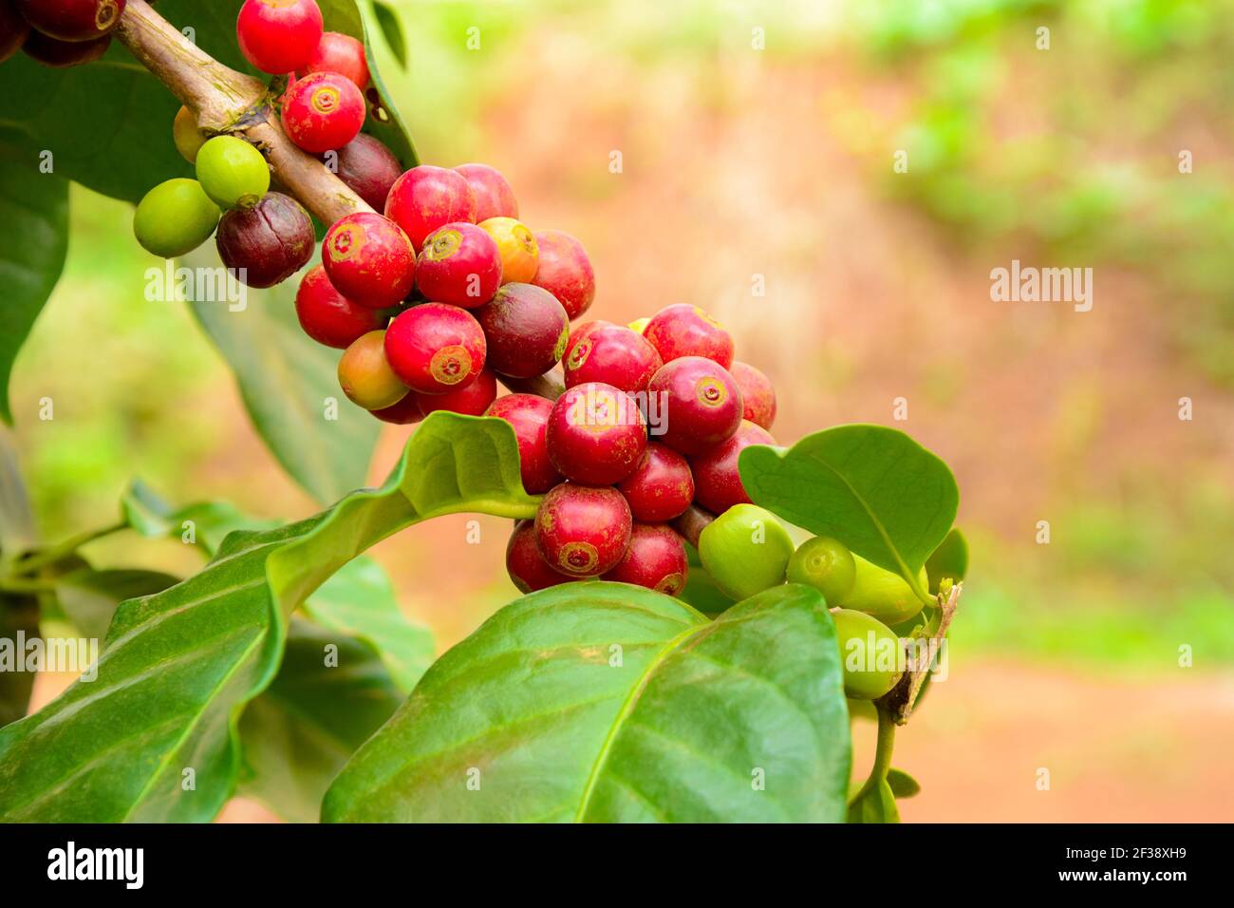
### To grasp the red coffee cherry at (596, 434), what opening width is needed?
0.014 m

### depth from camera for the red coffee cherry at (596, 434)
0.245 m

### gripper aperture needed for the green coffee cherry at (745, 550)?
0.013 m

### Checking: how far is the green coffee cherry at (745, 550) from the green leaf at (618, 715)?
0.033 m

